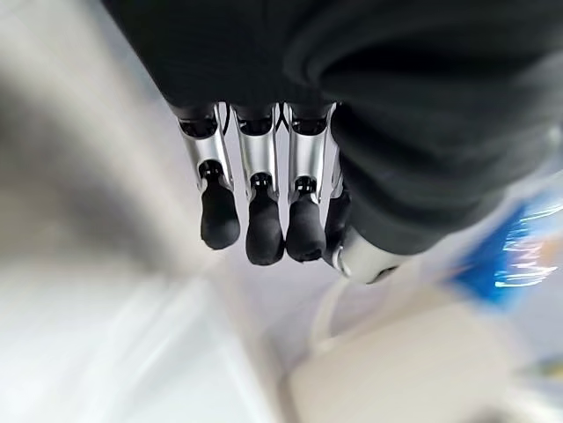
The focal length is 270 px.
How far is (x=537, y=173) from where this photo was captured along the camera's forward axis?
24.5 centimetres

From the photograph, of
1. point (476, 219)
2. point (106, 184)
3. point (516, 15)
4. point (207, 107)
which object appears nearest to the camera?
point (516, 15)

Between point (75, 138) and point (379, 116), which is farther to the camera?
point (75, 138)

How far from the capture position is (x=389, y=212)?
0.236ft

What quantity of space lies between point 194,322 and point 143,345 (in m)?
0.027

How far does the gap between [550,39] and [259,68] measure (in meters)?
0.050

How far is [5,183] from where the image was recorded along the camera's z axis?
0.111 metres

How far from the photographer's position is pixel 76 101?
0.127 metres

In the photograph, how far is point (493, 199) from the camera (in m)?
0.065

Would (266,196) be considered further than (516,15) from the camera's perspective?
Yes

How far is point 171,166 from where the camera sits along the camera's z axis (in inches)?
6.31

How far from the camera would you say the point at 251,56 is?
0.060 m

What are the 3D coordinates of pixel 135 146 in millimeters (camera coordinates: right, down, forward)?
(-80, -42, 146)

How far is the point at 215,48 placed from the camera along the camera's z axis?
2.34 inches

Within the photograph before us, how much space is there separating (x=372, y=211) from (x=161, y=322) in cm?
12.8

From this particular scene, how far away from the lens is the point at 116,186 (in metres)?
0.137

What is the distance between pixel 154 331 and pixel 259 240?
0.266 feet

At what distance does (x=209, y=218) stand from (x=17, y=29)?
0.110 metres

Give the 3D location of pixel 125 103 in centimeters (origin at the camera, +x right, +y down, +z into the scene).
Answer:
(-8.4, -6.4, 14.4)

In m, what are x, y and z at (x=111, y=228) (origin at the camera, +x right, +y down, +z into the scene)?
(-0.086, 0.001, 0.135)

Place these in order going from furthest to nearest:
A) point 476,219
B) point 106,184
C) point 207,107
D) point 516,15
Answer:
point 106,184
point 207,107
point 476,219
point 516,15

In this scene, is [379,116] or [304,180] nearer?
[379,116]

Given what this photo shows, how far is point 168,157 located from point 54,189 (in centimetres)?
5.7
